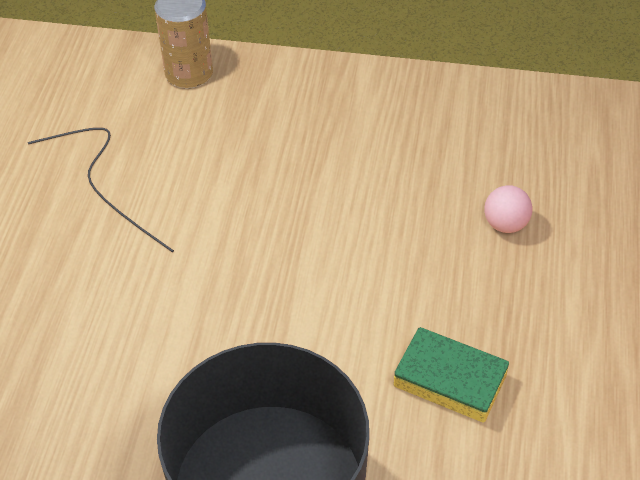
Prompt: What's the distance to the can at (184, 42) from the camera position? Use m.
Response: 1.49 m.

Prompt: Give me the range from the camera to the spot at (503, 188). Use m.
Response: 1.35 m.

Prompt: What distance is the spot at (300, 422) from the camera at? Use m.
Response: 1.21 m.

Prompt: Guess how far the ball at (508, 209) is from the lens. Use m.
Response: 1.34 m.

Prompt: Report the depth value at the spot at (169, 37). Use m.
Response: 1.48 m.

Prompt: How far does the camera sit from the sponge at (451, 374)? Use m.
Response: 1.22 m.

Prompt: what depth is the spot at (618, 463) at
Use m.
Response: 1.18 m.

